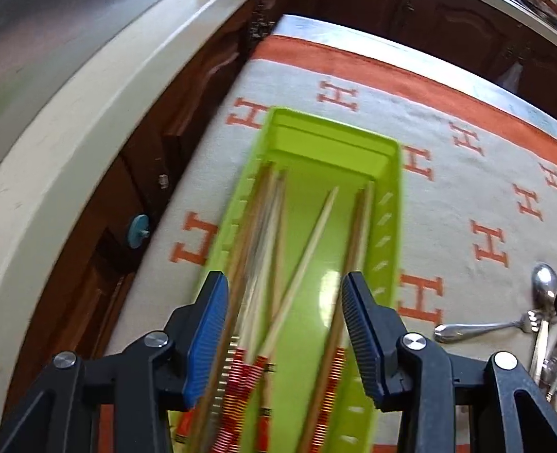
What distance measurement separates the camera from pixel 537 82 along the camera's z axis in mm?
723

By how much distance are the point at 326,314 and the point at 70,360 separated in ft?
0.586

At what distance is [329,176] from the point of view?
278 mm

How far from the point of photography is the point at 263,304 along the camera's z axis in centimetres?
21.7

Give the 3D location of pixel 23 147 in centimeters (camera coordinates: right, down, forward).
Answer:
(-15.9, -4.5, 14.4)

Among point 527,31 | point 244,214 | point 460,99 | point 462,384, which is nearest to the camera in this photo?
point 462,384

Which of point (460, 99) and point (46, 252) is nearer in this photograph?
point (46, 252)

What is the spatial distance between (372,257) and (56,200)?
21.6 centimetres

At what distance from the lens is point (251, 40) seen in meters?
0.485

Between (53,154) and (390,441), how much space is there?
28.5 cm

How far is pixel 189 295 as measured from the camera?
215 mm

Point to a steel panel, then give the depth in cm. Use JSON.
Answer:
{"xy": [41, 22], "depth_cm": 12.5}

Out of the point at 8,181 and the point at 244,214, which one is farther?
the point at 244,214

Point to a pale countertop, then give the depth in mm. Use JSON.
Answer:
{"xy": [25, 161], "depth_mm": 140}

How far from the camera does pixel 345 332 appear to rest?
8.29 inches

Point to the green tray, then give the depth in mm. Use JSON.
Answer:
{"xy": [334, 133], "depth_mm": 258}

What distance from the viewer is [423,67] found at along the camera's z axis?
16.22 inches

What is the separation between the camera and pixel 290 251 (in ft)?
0.788

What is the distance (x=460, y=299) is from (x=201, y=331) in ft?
0.771

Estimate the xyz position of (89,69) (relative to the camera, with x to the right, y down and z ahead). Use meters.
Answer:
(-0.141, -0.113, 0.183)
